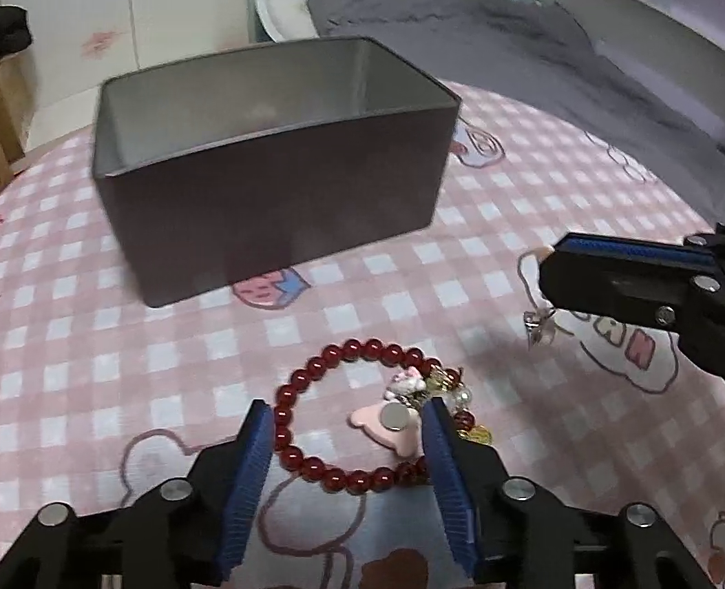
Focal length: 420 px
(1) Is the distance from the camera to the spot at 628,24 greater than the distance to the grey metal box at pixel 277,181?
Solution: Yes.
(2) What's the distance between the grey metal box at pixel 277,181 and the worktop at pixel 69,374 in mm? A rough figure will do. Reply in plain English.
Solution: Approximately 110 mm.
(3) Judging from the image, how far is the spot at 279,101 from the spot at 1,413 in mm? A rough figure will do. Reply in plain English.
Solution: Just about 206 mm.
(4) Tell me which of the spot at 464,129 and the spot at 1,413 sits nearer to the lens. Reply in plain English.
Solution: The spot at 1,413 is nearer the lens.
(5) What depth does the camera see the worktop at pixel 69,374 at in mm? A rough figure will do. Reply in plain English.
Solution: It's about 136 mm away.
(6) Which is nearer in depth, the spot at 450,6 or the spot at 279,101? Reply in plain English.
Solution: Closer: the spot at 279,101
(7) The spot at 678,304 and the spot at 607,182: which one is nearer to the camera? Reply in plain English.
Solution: The nearer one is the spot at 678,304.
